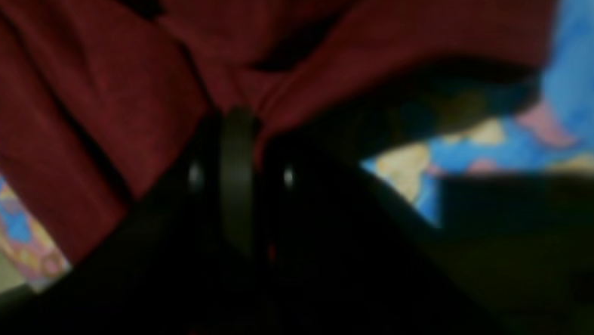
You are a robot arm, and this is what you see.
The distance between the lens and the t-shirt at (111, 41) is 12.8 cm.
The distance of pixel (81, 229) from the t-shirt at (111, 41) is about 6.6 cm.
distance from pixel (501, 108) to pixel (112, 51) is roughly 11.3 cm
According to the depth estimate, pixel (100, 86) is 13.0 cm from the camera.
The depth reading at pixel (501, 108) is 10.5 cm.
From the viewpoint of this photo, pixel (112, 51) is 12.8 cm away.
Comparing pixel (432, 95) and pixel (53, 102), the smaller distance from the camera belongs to pixel (432, 95).
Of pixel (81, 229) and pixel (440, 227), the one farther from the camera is pixel (81, 229).
